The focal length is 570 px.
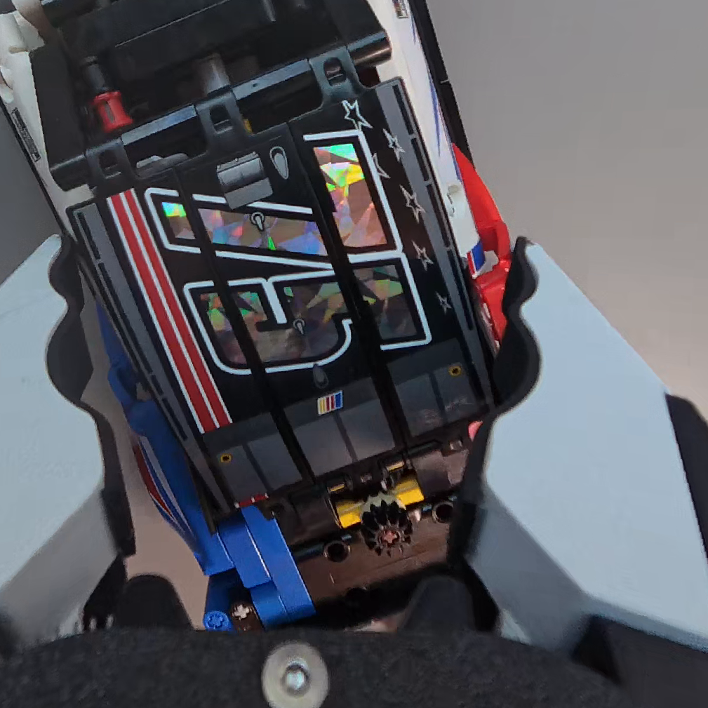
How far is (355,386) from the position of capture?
0.421 feet

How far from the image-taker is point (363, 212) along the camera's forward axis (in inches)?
4.46

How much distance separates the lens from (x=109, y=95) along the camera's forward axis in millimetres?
114

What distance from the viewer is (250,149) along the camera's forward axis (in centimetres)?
10.6

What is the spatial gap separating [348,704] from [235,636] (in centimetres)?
1.1

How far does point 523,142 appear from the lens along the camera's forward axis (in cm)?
18.1

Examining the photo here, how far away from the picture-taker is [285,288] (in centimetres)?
11.7

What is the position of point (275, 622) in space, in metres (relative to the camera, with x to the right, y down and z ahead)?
(-0.023, 0.069, 0.158)

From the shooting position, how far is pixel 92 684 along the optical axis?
51 mm

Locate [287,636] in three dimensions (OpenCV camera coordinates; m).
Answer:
(-0.007, 0.026, 0.056)

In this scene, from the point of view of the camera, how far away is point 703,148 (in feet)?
0.622

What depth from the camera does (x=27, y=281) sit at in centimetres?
10.2

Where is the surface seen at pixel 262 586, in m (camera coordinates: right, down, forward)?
(-0.026, 0.059, 0.156)
